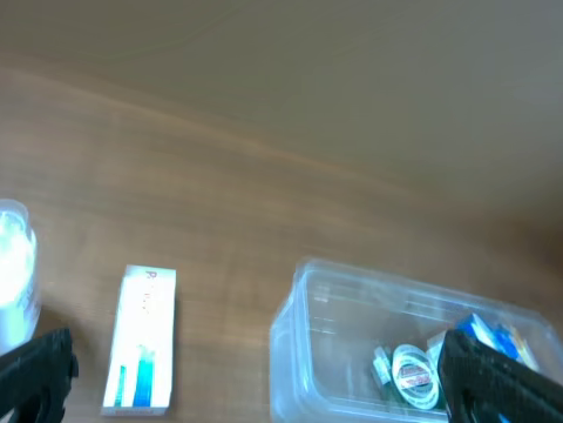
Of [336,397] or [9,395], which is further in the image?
[336,397]

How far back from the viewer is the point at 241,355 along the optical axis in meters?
0.38

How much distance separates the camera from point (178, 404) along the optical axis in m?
0.32

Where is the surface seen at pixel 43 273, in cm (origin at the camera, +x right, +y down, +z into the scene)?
(-22.9, 5.9, 35.2)

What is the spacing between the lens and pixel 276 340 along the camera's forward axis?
39.7cm

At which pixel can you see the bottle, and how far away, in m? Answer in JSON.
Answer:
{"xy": [4, 270], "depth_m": 0.232}

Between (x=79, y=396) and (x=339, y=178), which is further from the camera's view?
(x=339, y=178)

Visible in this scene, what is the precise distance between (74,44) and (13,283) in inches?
16.34

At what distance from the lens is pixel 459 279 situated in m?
0.61

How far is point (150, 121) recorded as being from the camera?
576 millimetres

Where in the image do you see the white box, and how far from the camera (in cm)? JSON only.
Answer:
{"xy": [146, 341], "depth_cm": 32.1}

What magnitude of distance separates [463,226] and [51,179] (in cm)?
68.5

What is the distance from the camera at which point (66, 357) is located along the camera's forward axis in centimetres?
8.9

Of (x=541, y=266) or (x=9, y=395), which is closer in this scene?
(x=9, y=395)

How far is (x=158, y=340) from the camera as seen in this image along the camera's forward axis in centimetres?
32.7

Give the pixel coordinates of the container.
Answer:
[287, 341]

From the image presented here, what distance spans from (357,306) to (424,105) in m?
0.38

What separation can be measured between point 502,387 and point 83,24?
0.60m

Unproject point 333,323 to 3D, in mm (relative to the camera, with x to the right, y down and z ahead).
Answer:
(60, 129, 444)

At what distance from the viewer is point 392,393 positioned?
0.41m
